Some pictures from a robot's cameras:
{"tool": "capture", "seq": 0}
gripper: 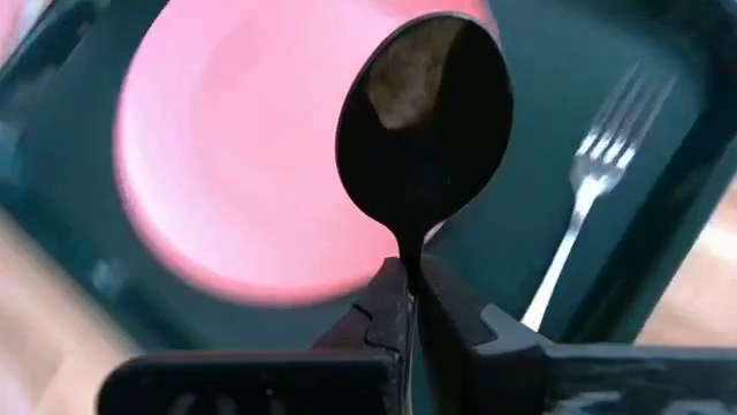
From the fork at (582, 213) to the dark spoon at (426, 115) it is 15.1 centimetres.
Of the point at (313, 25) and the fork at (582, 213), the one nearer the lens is the fork at (582, 213).
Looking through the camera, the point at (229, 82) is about 26.6 centimetres away.
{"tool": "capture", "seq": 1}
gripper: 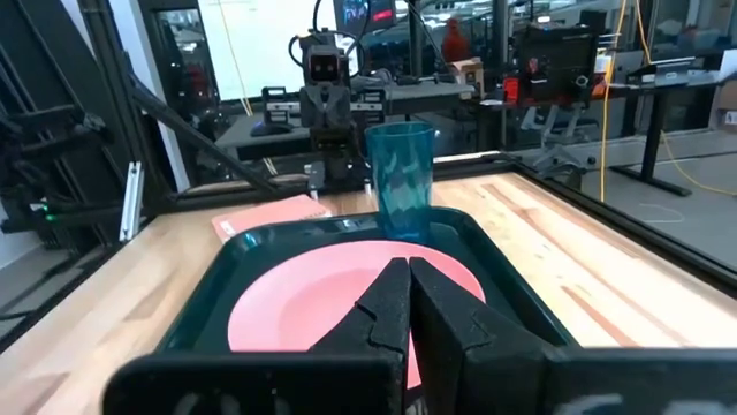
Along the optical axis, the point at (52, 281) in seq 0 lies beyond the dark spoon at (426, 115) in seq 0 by 18.0 centimetres.
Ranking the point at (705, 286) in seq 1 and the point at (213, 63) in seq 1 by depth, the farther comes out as the point at (213, 63) in seq 1.
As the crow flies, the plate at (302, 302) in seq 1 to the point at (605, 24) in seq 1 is 252.7 centimetres.
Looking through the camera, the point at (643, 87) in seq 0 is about 20.9 centimetres away.
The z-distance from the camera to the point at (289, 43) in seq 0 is 26.1 centimetres.
